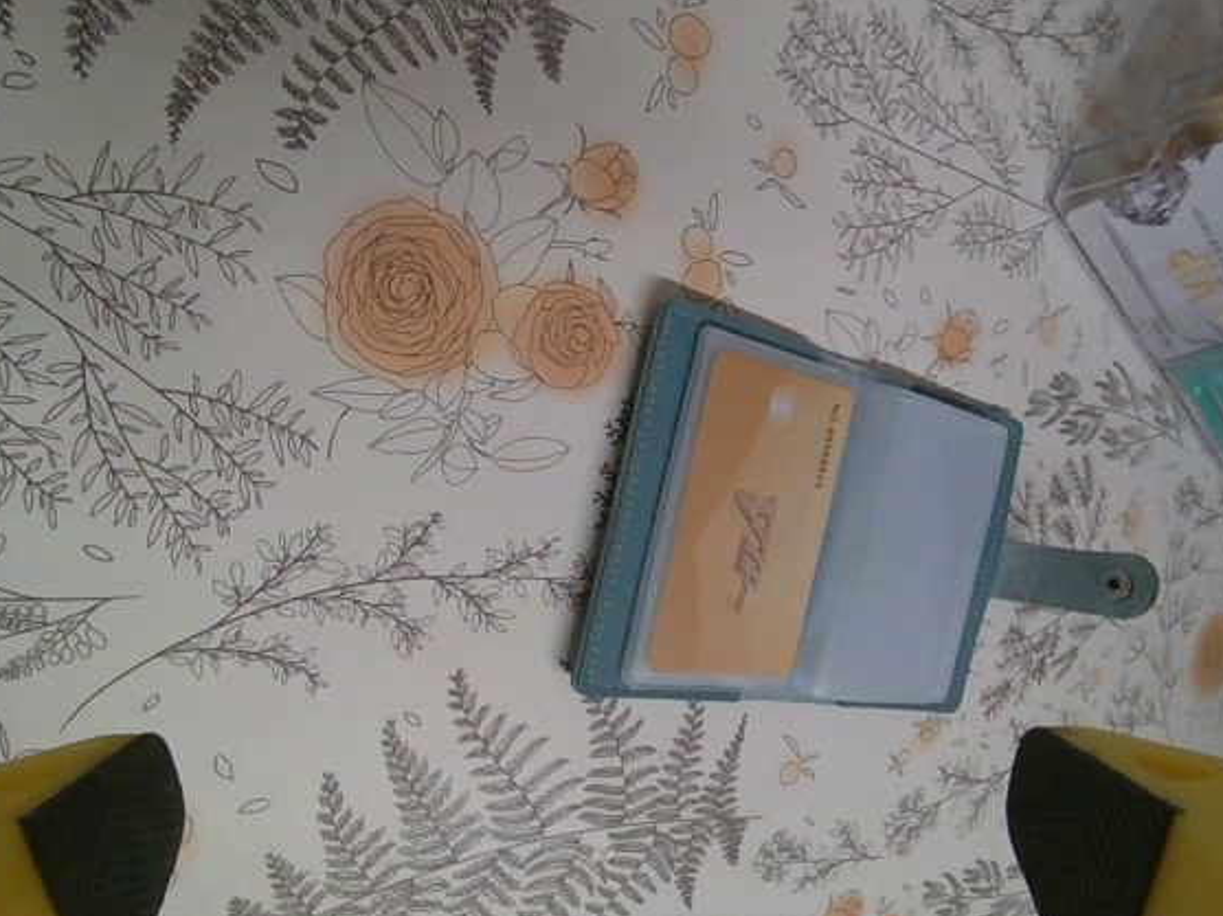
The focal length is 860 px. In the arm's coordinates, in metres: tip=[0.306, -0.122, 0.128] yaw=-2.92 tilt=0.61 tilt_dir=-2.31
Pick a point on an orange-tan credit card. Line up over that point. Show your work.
Orange-tan credit card: pixel (771, 429)
Spot straight below the gripper: (338, 563)
Offset right in the image ≈ 0.114 m
Offset up in the image ≈ 0.025 m
Image right, in the arm's axes = (cos(yaw), sin(yaw)) = (cos(-2.92), sin(-2.92)) = (-0.976, -0.220)
Image up, in the arm's axes = (-sin(yaw), cos(yaw)) = (0.220, -0.976)
Move = offset right × image right + offset up × image up = 0.114 × (-0.976, -0.220) + 0.025 × (0.220, -0.976) = (-0.106, -0.049) m
Target = tip + move = (0.306, -0.122) + (-0.106, -0.049) = (0.200, -0.171) m
Distance to move = √((-0.106)² + (-0.049)²) = 0.117 m
Lined up already (within 0.02 m)? 0.117 ≥ 0.02, so no
